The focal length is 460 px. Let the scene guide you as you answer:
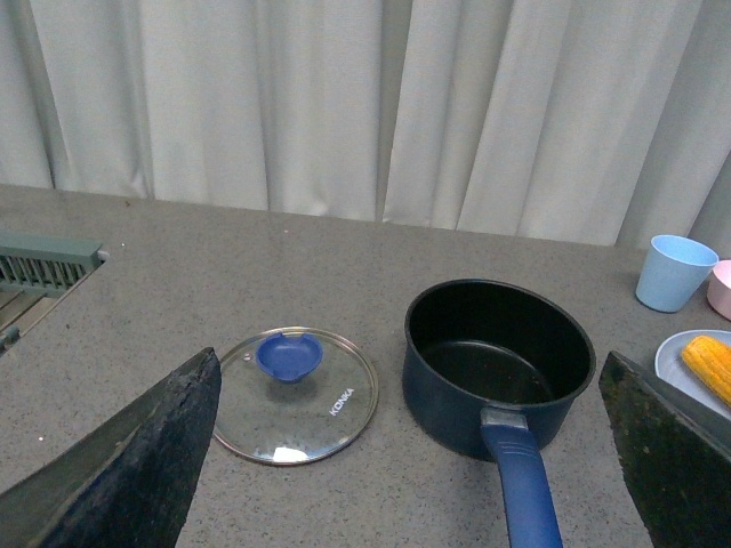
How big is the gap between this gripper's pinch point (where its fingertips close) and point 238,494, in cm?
31.7

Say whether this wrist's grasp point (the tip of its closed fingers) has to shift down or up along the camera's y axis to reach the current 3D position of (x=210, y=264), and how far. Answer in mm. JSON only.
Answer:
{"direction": "up", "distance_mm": 42}

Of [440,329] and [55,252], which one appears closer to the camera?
[440,329]

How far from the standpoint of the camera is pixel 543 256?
2.329ft

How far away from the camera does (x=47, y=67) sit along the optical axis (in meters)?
0.677

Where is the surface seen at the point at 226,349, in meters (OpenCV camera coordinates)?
(-0.150, 0.074, 0.494)

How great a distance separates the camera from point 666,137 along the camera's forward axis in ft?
2.213

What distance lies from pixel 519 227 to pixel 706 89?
30.8 centimetres

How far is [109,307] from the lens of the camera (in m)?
0.543

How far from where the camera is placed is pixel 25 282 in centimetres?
68.2

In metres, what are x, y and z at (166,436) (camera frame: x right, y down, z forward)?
(-0.033, 0.026, 0.076)

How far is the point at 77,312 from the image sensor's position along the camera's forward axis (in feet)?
1.750

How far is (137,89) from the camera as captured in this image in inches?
27.59

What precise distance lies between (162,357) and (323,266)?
0.250 metres

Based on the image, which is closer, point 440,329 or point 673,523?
point 673,523

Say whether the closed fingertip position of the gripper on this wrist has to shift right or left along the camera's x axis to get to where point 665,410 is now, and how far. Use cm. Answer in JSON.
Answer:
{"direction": "right", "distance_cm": 4.2}

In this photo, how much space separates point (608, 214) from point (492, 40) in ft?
1.081

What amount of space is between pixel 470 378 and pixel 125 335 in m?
0.380

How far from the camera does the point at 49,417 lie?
1.340 ft

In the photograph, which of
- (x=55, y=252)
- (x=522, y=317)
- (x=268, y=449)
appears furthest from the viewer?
(x=55, y=252)

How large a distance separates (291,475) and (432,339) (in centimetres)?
20.3

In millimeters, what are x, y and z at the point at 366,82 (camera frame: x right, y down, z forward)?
(1, -279, 639)

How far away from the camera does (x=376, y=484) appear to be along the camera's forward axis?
0.374m

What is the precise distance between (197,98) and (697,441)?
0.748m

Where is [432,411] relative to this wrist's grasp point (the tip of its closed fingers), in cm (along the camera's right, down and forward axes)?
(4.8, 9.5, 29.5)

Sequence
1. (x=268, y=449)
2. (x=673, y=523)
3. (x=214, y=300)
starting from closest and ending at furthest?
(x=673, y=523) → (x=268, y=449) → (x=214, y=300)

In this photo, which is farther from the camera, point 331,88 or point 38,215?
point 38,215
